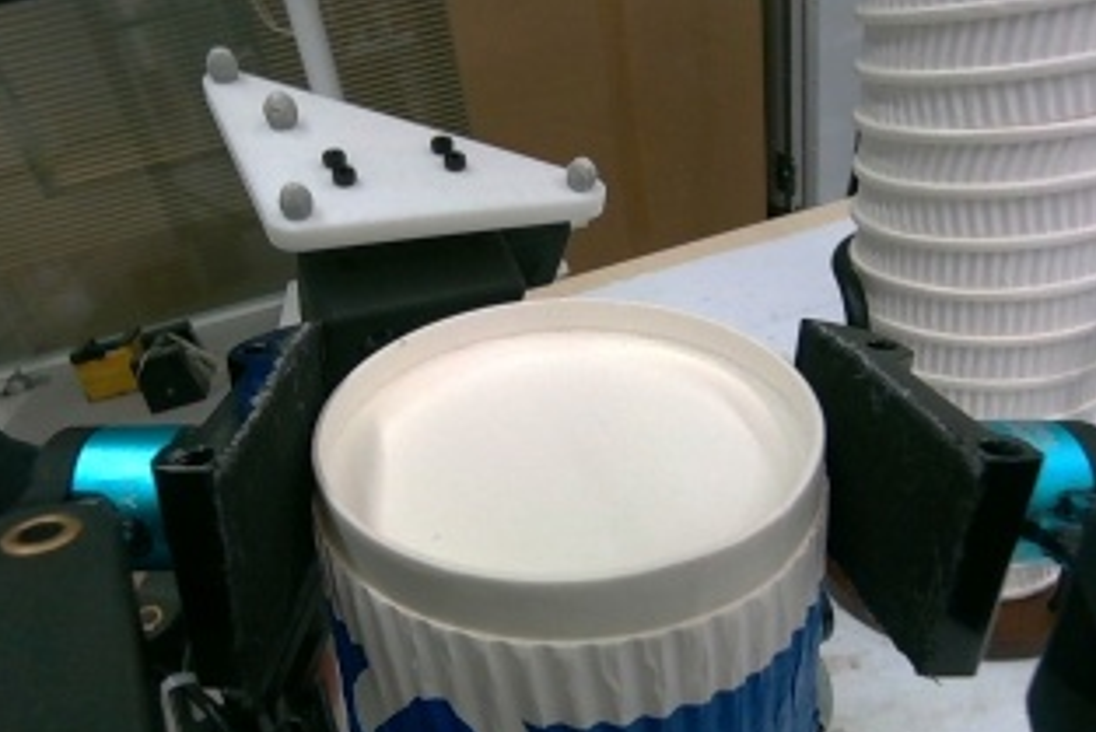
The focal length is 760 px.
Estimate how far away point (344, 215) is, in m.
0.146
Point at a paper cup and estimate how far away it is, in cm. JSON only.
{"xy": [569, 509], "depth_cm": 8.4}
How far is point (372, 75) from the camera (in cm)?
212.4
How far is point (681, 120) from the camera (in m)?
1.836
